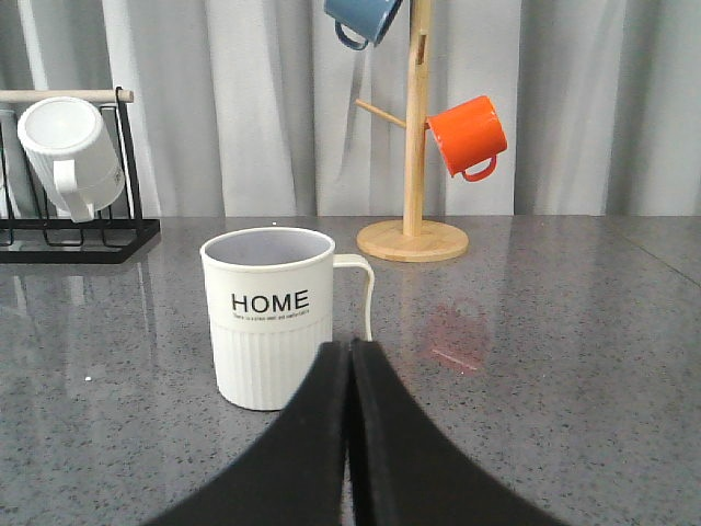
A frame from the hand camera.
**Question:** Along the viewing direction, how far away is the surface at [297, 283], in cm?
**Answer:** 30.9 cm

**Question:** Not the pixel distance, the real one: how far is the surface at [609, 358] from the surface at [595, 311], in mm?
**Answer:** 85 mm

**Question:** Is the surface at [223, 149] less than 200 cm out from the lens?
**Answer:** yes

